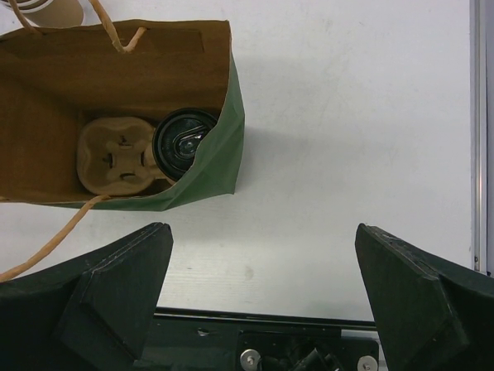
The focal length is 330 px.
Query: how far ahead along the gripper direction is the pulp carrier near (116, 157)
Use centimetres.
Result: Approximately 24.1 cm
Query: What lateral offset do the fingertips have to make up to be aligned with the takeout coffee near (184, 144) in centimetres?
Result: Left 8.5 cm
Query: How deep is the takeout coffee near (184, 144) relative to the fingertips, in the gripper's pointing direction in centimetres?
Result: Approximately 17.7 cm
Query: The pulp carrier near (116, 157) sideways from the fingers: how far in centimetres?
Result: Left 21.3 cm
